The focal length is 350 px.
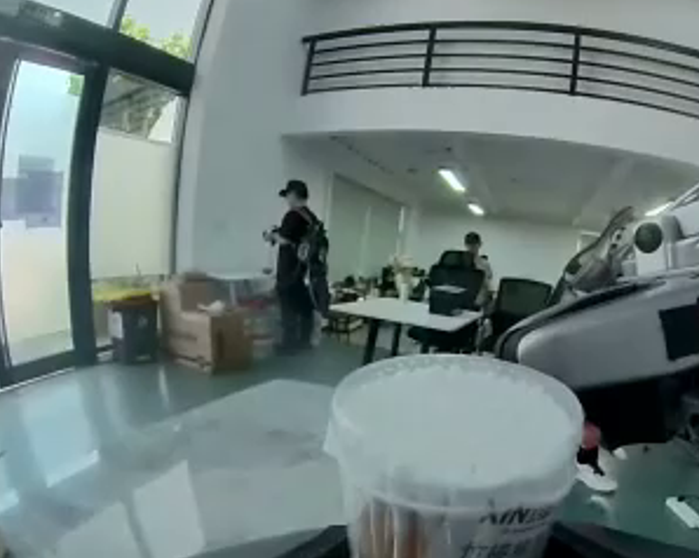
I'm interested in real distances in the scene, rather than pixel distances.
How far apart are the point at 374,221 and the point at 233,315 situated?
165.88 inches

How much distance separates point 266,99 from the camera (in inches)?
157.03

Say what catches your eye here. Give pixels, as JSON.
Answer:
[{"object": "cotton swab container", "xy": [449, 509]}]

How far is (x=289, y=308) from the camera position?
3511mm

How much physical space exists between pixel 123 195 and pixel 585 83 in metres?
4.319

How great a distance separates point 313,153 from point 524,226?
426.8cm

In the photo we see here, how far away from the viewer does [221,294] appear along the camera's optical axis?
335.5cm

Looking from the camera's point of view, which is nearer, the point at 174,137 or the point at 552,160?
the point at 174,137

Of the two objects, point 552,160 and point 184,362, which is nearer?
point 184,362

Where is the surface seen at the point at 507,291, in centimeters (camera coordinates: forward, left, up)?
(293.0, -138.0, -8.1)

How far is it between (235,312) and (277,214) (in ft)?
5.609

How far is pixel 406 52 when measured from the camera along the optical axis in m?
3.730

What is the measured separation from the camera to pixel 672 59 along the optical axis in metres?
2.445

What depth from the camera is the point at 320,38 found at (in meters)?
4.177

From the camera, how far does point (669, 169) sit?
2.795m

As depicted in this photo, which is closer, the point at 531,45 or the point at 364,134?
the point at 531,45

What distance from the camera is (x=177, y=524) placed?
359 mm

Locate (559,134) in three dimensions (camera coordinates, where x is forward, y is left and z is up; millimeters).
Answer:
(2931, -1866, 1446)
